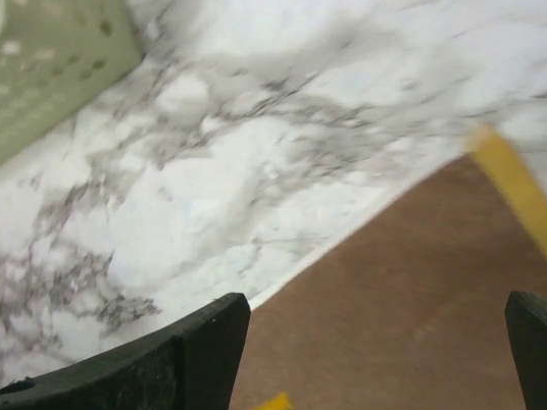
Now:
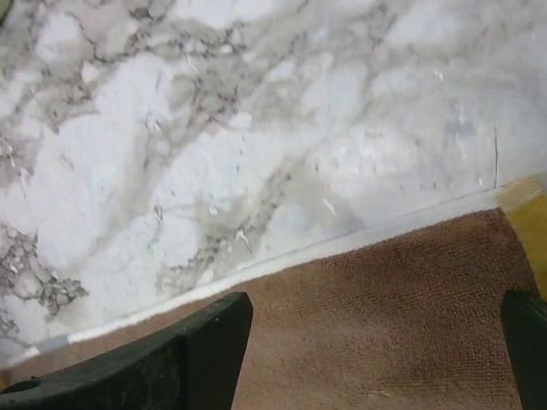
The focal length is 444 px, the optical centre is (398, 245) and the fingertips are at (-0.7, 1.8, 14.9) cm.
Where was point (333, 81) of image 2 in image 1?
[446, 156]
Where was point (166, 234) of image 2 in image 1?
[262, 262]
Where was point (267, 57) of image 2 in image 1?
[388, 133]
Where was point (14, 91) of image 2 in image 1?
[122, 130]
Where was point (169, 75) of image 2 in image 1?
[293, 136]
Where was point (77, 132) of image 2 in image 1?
[183, 170]
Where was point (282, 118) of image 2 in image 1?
[394, 179]
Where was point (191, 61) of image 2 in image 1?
[316, 128]
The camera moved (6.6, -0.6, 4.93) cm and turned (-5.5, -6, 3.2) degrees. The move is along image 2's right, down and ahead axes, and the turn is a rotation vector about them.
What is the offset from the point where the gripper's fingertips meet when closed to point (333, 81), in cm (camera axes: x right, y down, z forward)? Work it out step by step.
Match in image 1: (446, 156)
Lens distortion: small
With the camera's turn undone = (446, 156) rotated by (5.5, 6, -3.2) degrees = (489, 105)
Shift in x = 489 - 333 = 156 px
Pixels from centre = 489 - 398 = 91 px
Depth = (focal length × move right - pixels from centre × move ahead) / shift = (444 × 6.6 - 91 × 4.93) / 156 = (2930.4 - 448.63) / 156 = 2481.77 / 156 = 15.9 cm
Right of the camera = (x - centre x) × depth / focal length = (333 - 398) × 15.9 / 444 = -2.3 cm
Down from the camera = (y - centre y) × depth / focal length = (81 - 245) × 15.9 / 444 = -5.9 cm
Offset = (right, down, depth) - fingertips = (-2.3, -5.9, 15.9) - (-0.7, 1.8, 14.9) = (-1.6, -7.7, 1.0) cm
Between the fingers? no
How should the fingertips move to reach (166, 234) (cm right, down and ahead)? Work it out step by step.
Match in image 1: (262, 262)
Lens distortion: small
With the camera's turn undone = (262, 262) rotated by (5.5, 6, -3.2) degrees = (311, 226)
Shift in x = 311 - 166 = 145 px
Pixels from centre = 311 - 398 = -87 px
Depth = (focal length × move right - pixels from centre × move ahead) / shift = (444 × 6.6 - (-87) × 4.93) / 145 = (2930.4 - (-428.91)) / 145 = 3359.31 / 145 = 23.2 cm
Right of the camera = (x - centre x) × depth / focal length = (166 - 398) × 23.2 / 444 = -12.1 cm
Down from the camera = (y - centre y) × depth / focal length = (234 - 245) × 23.2 / 444 = -0.6 cm
Offset = (right, down, depth) - fingertips = (-12.1, -0.6, 23.2) - (-0.7, 1.8, 14.9) = (-11.4, -2.4, 8.3) cm
Between the fingers? no
